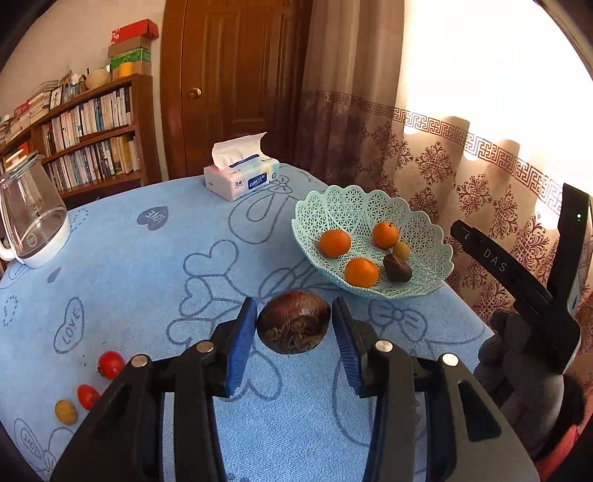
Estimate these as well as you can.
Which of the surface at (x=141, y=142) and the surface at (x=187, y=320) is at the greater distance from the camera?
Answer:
the surface at (x=141, y=142)
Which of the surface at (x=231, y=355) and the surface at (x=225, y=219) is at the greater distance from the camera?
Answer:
the surface at (x=225, y=219)
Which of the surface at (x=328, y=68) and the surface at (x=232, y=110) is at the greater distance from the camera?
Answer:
the surface at (x=232, y=110)
